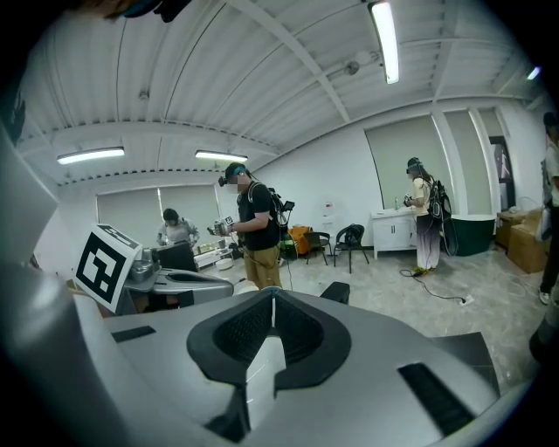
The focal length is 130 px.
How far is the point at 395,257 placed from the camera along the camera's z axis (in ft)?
5.737

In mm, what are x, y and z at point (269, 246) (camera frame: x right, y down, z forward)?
(-75, 197, 1108)

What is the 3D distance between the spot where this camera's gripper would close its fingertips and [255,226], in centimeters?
91.9

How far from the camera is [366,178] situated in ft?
7.325

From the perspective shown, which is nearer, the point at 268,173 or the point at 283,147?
the point at 283,147

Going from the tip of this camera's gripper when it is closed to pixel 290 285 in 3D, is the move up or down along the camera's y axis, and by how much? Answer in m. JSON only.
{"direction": "down", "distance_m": 0.899}

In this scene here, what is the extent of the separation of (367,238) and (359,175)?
4.216 feet

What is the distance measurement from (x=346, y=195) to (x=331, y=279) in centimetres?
171.4

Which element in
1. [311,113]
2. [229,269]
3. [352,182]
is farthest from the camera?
[229,269]

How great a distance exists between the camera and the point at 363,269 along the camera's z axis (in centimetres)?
178.9

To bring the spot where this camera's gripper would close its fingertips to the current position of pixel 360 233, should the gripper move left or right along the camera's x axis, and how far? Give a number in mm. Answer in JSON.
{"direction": "right", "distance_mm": 1317}

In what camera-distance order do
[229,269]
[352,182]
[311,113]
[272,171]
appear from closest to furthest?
[311,113] → [352,182] → [229,269] → [272,171]

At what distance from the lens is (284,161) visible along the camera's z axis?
10.815ft

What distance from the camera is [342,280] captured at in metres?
1.699

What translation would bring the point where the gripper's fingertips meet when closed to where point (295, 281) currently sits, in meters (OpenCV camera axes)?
(0.283, 0.874, 1.886)

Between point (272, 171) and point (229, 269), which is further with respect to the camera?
point (272, 171)

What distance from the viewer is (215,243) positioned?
3.577 metres

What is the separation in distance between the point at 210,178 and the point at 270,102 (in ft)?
9.286

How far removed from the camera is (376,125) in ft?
6.091

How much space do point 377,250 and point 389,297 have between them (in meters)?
1.049

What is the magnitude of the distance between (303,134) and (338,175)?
1.231 meters

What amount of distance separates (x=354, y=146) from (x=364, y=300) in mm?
2705

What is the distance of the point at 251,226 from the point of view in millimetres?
1006

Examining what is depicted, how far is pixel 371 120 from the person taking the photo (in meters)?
1.880

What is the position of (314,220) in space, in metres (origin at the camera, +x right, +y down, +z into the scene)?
(0.871, -0.073, 3.077)

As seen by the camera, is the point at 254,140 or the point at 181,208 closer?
the point at 254,140

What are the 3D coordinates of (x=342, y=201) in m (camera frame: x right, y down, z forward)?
(1.363, -0.472, 2.605)
